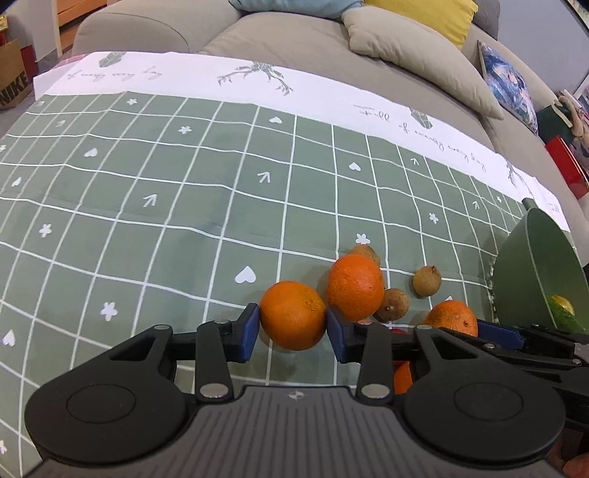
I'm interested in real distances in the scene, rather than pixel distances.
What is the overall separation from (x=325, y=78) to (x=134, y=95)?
30.3cm

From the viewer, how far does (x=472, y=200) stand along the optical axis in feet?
1.07

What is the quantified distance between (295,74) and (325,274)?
1.140 feet

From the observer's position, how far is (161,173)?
224 millimetres

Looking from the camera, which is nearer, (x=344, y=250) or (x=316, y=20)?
(x=344, y=250)

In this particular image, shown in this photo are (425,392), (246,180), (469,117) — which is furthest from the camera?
(469,117)

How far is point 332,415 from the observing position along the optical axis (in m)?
0.05

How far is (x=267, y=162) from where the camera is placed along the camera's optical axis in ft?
0.85

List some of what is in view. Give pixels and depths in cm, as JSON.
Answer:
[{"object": "green checked tablecloth", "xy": [147, 228], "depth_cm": 19.5}, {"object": "grey sofa", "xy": [295, 40], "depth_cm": 47.2}]

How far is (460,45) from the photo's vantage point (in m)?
0.69

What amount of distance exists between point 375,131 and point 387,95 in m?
0.16

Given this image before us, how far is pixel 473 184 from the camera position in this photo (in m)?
0.36

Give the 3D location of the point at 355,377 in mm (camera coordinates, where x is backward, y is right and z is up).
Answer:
(-180, 43, -96)

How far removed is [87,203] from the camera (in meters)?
0.19

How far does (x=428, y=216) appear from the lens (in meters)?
0.28

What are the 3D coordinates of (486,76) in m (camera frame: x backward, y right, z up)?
(-0.702, 0.725, 0.645)

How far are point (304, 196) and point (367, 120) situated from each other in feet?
0.65

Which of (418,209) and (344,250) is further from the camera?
(418,209)
